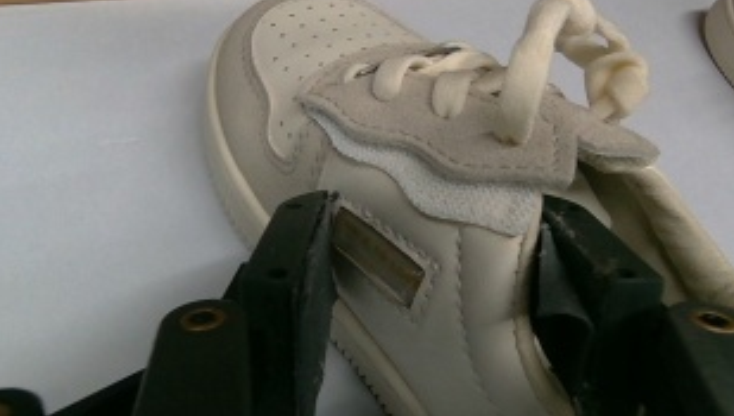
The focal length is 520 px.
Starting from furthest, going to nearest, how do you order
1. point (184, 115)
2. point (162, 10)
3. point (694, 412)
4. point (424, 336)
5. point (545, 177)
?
1. point (162, 10)
2. point (184, 115)
3. point (424, 336)
4. point (545, 177)
5. point (694, 412)

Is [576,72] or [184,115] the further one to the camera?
[576,72]

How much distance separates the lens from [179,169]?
0.148m

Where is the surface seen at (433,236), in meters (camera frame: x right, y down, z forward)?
(0.011, 0.005, 0.082)

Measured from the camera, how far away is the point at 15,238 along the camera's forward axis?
126mm

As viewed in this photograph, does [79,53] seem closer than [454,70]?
No

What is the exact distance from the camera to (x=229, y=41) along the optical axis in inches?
5.02

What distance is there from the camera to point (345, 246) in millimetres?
94

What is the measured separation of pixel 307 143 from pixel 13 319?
0.079m

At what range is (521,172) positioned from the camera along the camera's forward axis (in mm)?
79

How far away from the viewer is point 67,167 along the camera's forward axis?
0.140 meters

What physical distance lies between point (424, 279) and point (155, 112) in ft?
0.349

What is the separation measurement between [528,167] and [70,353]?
0.105 metres

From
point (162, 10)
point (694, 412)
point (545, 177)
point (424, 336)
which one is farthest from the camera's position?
point (162, 10)

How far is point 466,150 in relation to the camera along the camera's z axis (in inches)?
3.25

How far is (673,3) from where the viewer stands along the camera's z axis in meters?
0.287

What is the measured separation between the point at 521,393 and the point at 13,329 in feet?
0.357

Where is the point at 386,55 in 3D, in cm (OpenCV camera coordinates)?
(0.4, -3.1, 10.4)

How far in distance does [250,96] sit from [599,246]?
0.086m

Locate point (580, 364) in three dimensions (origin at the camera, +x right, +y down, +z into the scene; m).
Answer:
(0.030, 0.022, 0.072)

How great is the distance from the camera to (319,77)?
10.3 cm

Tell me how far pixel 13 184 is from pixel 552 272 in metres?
0.132

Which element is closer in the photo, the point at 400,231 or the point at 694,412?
the point at 694,412
